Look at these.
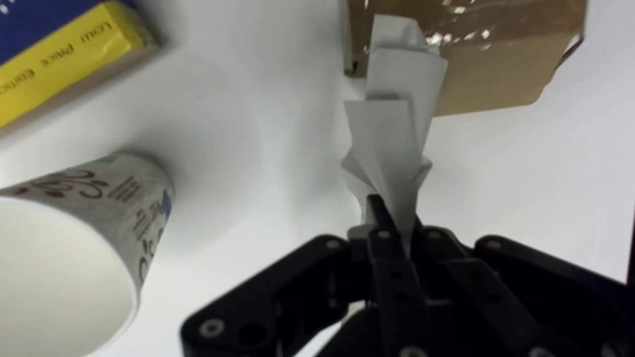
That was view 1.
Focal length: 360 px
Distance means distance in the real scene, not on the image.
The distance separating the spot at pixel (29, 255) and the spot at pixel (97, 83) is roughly 12.0 centimeters.
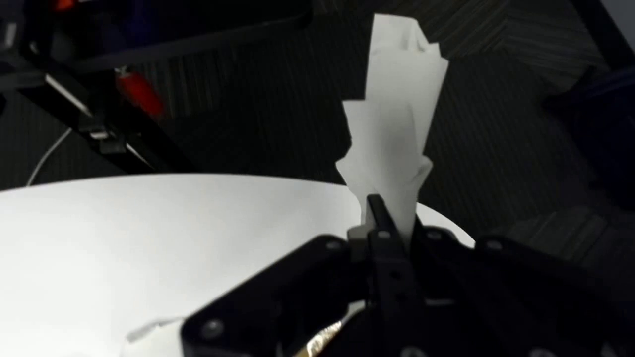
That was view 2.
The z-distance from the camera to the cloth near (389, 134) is 16.0 centimeters.
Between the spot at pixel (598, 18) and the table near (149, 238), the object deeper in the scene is the spot at pixel (598, 18).
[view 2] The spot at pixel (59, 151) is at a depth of 129.4 centimeters.
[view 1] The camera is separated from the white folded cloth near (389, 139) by 15.3 centimeters.
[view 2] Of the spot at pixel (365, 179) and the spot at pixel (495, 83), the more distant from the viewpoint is the spot at pixel (495, 83).
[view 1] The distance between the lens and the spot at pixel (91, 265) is 15.8 centimeters.
